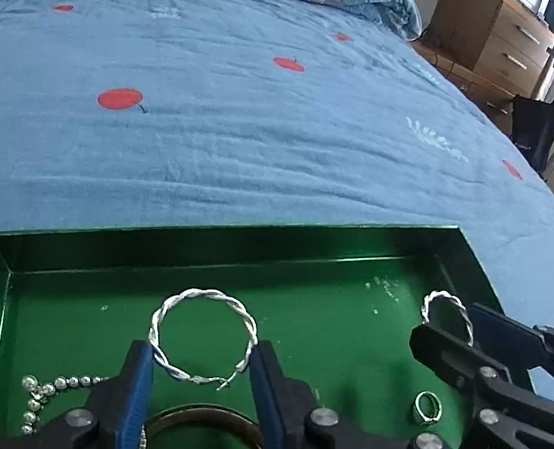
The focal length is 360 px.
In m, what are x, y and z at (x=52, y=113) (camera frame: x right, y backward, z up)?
(-0.191, -0.258, 0.104)

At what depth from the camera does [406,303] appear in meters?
0.221

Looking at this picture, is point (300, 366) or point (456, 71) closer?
point (300, 366)

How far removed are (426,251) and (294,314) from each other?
12.0 cm

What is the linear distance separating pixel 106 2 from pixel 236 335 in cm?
67.8

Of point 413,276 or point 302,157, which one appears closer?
point 413,276

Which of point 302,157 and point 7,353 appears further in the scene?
point 302,157

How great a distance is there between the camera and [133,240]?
0.165 metres

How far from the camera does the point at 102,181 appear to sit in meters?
0.219

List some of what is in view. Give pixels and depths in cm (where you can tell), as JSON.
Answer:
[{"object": "small silver ring", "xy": [427, 406]}, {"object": "silver bead chain", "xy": [45, 391]}, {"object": "blue bedspread", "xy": [208, 126], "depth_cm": 29.6}, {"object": "twisted silver hoop", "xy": [205, 338]}]

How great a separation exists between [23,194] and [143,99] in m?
0.153

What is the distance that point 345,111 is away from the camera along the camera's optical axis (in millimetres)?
396

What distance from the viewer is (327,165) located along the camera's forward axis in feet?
1.003

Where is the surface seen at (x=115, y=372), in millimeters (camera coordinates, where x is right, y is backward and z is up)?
(-71, -140, -67)

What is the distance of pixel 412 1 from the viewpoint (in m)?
0.943

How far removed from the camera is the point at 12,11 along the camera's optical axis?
462mm

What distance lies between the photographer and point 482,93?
1.370 meters

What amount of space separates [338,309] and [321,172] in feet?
0.429
